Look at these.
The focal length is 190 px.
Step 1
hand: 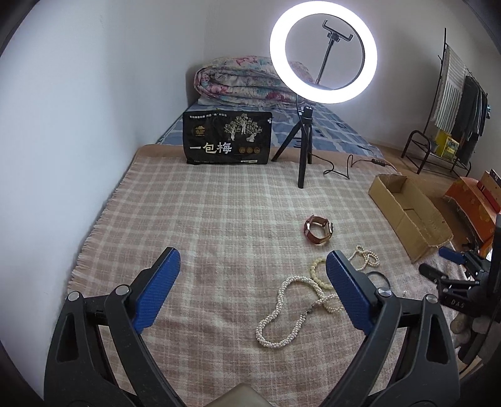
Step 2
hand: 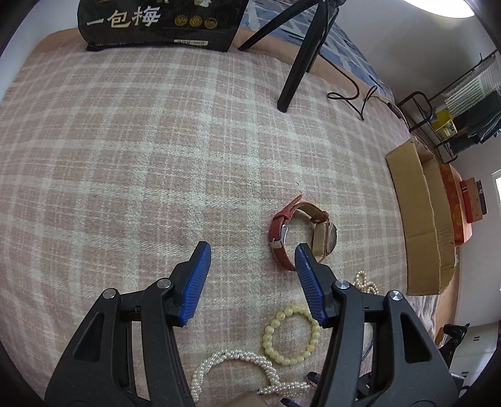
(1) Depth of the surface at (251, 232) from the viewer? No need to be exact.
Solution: 153 mm
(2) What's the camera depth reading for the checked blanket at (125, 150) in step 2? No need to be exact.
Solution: 134 mm
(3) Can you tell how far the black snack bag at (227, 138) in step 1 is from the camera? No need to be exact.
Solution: 491 mm
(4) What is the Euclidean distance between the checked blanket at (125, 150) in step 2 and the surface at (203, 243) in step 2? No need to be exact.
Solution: 104 mm
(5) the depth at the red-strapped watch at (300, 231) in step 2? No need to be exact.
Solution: 170 mm
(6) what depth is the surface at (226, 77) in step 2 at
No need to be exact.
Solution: 198 mm
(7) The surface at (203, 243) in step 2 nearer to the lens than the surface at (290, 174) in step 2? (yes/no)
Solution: yes
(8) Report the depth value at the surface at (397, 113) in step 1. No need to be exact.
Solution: 1513 mm
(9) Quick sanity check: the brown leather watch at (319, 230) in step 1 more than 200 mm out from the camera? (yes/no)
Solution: yes
